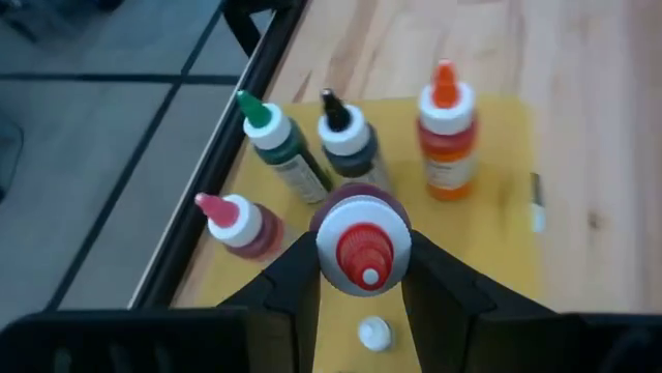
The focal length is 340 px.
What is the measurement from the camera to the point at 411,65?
0.322 meters

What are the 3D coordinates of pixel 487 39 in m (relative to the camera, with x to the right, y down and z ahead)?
(0.142, -0.137, 0.306)

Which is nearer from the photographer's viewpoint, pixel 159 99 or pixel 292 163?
pixel 292 163

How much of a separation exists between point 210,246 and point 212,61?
1976mm

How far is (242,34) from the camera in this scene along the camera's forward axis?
0.432m

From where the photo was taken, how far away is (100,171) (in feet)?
6.117

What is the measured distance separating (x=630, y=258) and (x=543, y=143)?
0.301 ft

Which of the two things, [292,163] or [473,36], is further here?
[473,36]

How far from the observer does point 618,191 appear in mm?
216

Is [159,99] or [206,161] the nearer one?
[206,161]

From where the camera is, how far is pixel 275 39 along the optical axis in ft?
1.277

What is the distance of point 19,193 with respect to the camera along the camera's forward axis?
2.033 m

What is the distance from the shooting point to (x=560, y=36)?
282 mm

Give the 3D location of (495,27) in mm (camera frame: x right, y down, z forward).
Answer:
(151, -150, 309)

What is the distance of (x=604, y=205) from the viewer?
8.45 inches

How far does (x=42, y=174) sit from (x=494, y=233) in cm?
262.8

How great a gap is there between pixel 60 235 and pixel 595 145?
7.272ft

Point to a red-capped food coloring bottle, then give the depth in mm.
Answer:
[362,244], 88 mm

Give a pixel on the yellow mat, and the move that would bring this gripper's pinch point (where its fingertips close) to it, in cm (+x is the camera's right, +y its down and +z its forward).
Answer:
[497, 219], offset (10.4, 0.2, 12.4)
